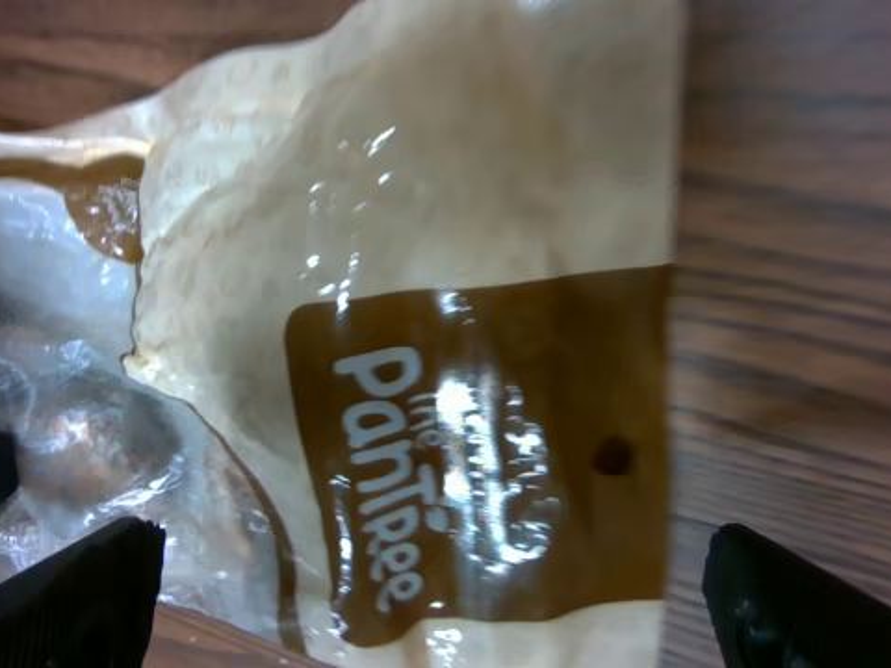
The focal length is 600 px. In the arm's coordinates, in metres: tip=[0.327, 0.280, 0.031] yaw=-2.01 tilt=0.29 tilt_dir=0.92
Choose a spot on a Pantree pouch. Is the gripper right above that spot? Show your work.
Pantree pouch: at (409, 182)
Where the gripper would land: (454, 503)
Error right in the image ≈ -0.011 m
Error up in the image ≈ 0.054 m
Image right, in the arm's axes = (cos(yaw), sin(yaw)) = (cos(-2.01), sin(-2.01)) = (-0.425, -0.905)
Image up, in the arm's axes = (-sin(yaw), cos(yaw)) = (0.905, -0.425)
Move = error right · image right + error up · image up = -0.011 · (-0.425, -0.905) + 0.054 · (0.905, -0.425) = (0.054, -0.013) m
Goal = tip + move = (0.327, 0.280) + (0.054, -0.013) = (0.381, 0.267) m
Distance to move = √(0.054² + (-0.013)²) = 0.056 m
Lined up (within 0.02 m)? 0.056 ≥ 0.02, so no
